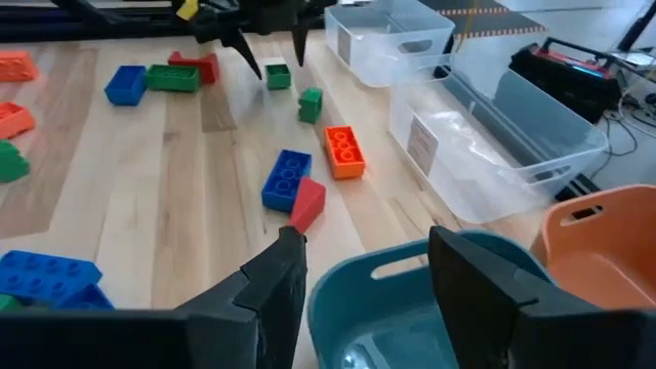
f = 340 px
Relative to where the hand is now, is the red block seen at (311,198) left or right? left
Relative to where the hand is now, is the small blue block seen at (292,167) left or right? left
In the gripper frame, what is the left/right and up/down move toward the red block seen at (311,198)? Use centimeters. 3.1 cm left, 5.6 cm down
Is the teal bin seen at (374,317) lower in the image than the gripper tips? yes
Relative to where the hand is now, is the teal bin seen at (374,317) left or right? right
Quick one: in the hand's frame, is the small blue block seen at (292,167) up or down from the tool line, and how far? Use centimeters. 4.2 cm down
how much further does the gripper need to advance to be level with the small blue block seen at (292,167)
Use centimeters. 22.1 cm
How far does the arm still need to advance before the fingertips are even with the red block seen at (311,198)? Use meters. 0.177 m
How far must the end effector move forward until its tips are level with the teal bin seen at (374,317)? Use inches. 3.8 in
